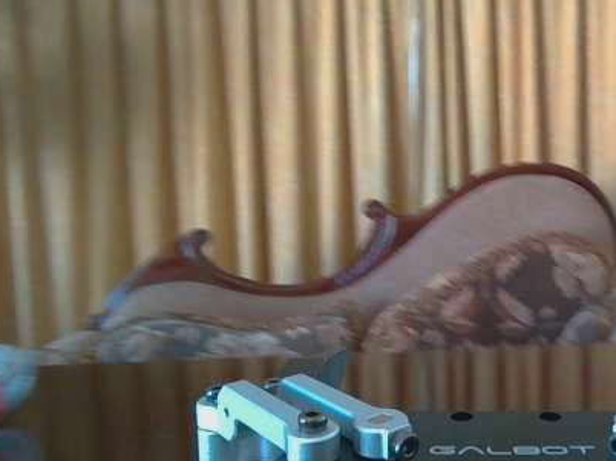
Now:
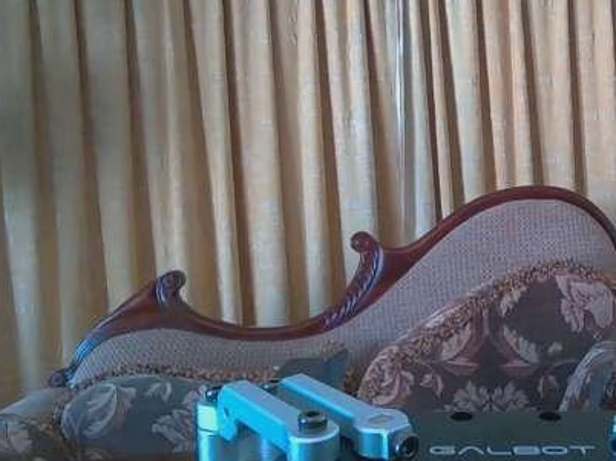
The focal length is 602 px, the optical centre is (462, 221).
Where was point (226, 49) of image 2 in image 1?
[251, 23]
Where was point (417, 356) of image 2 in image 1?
[419, 313]
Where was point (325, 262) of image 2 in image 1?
[339, 227]
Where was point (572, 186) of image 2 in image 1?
[574, 164]
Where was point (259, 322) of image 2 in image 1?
[276, 279]
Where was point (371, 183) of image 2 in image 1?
[384, 155]
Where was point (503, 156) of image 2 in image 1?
[510, 135]
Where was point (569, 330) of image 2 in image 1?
[560, 295]
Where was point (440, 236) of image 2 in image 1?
[446, 206]
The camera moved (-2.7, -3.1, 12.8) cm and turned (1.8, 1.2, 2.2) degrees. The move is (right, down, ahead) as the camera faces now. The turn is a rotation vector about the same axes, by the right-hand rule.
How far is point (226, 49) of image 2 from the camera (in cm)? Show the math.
Same point in image 1: (251, 23)
Lens distortion: small
With the camera's turn undone = (251, 23) rotated by (-1.8, -1.2, -2.2) degrees = (232, 51)
Disparity in x = 232 - 226 = 6 px, too small to triangulate
Depth by eye: about 225.4 cm
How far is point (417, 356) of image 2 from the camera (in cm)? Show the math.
Same point in image 1: (419, 313)
Lens distortion: small
With the camera's turn undone = (419, 313) rotated by (-1.8, -1.2, -2.2) degrees = (410, 334)
Disparity in y = 334 - 356 = -22 px
Pixels from centre = 334 - 221 = 113 px
Depth = (focal length * move down - pixels from centre * move ahead) / disparity = (602 * (-3.1) - 113 * 12.8) / (-22) = (-1866.2 - 1446.4) / (-22) = -3312.6 / (-22) = 150.6 cm
